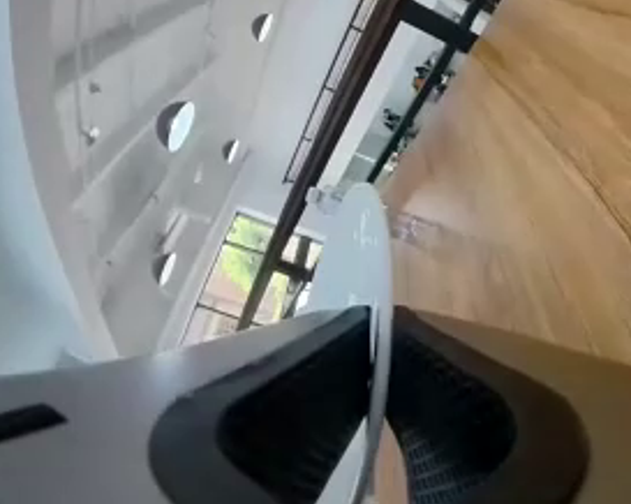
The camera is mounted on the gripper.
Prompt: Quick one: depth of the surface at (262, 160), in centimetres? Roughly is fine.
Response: Roughly 658 cm

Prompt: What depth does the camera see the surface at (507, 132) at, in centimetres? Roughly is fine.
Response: Roughly 45 cm

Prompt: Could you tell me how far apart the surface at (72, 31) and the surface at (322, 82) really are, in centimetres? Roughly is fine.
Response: Roughly 388 cm

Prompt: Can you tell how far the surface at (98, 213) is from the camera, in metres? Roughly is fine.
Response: Roughly 3.90 m

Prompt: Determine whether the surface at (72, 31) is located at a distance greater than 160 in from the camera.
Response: Nope

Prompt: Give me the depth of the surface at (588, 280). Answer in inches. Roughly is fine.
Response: Roughly 11 in

